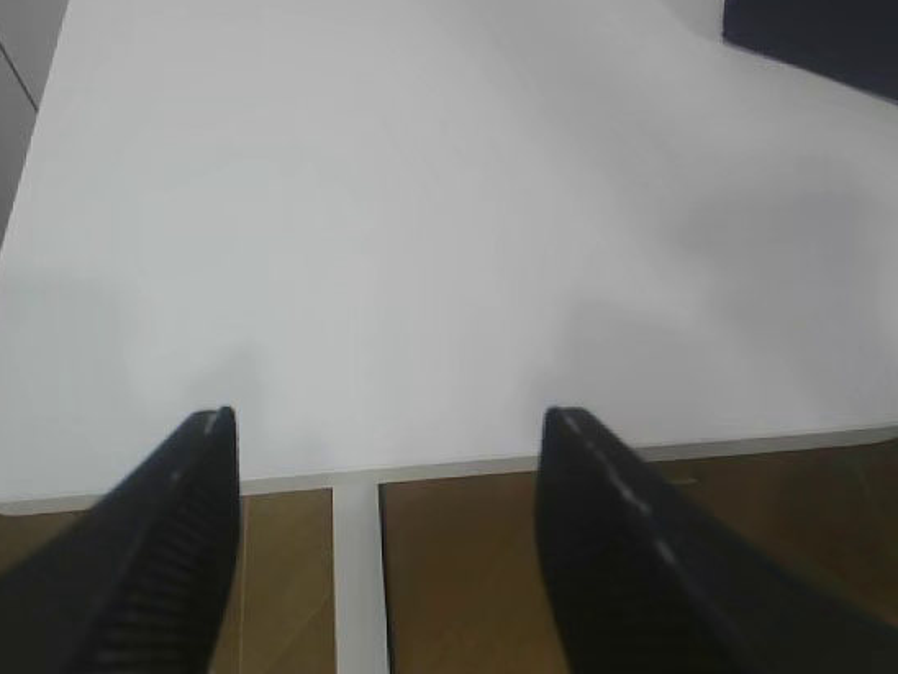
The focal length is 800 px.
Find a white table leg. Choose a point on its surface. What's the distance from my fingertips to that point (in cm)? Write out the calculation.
Where the fingertips would meet: at (389, 466), depth ≈ 12.0 cm
White table leg: at (359, 584), depth ≈ 96.3 cm
Ahead = object depth - fingertip depth = 96.3 - 12.0 = 84.3 cm
Right of the fingertips ≈ -1.9 cm
Down from the fingertips ≈ 36.1 cm
Distance = sqrt(ahead^2 + right^2 + down^2) = sqrt(84.3^2 + (-1.9)^2 + 36.1^2) = 91.7 cm
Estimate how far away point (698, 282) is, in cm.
36.6
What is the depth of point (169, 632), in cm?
8.6
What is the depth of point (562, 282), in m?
0.374
